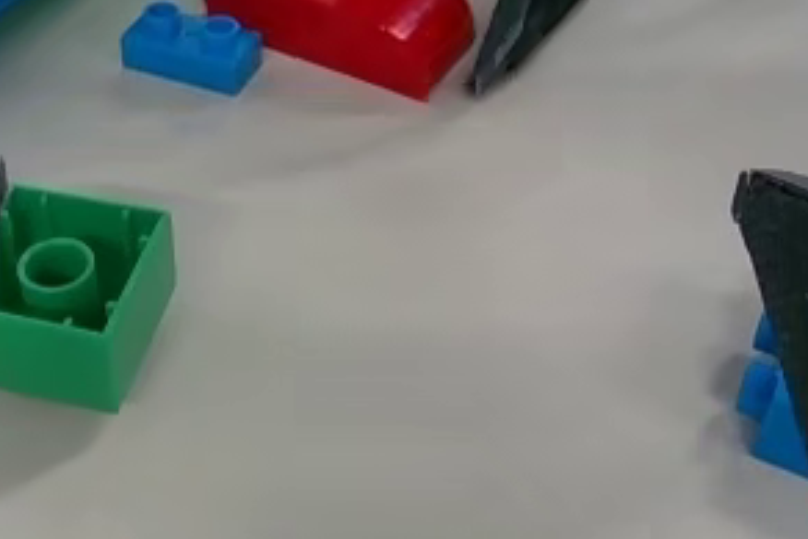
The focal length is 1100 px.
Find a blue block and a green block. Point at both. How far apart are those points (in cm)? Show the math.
Blue block: pixel (200, 51), depth ≈ 25.9 cm
Green block: pixel (78, 299), depth ≈ 18.4 cm
Offset across the image ≈ 5.0 cm
Depth offset = 25.9 − 18.4 = 7.5 cm
Distance = √(offset across the image² + depth offset²) = √(5.0² + 7.5²) = 9.0 cm
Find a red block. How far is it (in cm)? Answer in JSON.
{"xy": [361, 9], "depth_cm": 25.6}
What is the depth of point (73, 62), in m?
0.269
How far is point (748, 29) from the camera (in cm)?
27.1
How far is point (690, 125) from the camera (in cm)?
24.2
